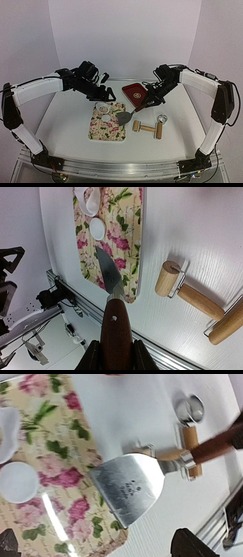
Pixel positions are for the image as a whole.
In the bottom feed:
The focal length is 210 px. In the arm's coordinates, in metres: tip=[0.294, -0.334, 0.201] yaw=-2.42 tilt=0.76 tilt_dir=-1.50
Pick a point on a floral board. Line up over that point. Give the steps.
Floral board: pixel (61, 445)
Going straight down, the gripper lands at: (27, 493)
Error right in the image: about 0.050 m
Error up in the image: about 0.066 m
Image right, in the arm's axes = (cos(yaw), sin(yaw)) = (cos(-2.42), sin(-2.42)) = (-0.751, -0.661)
Image up, in the arm's axes = (-sin(yaw), cos(yaw)) = (0.661, -0.751)
Move = error right * image right + error up * image up = 0.050 * (-0.751, -0.661) + 0.066 * (0.661, -0.751) = (0.006, -0.083) m
Goal = tip + move = (0.294, -0.334) + (0.006, -0.083) = (0.300, -0.417) m
Distance to move = sqrt(0.006^2 + (-0.083)^2) = 0.083 m
Lined up before moving (within 0.02 m)? 0.083 >= 0.02, so no
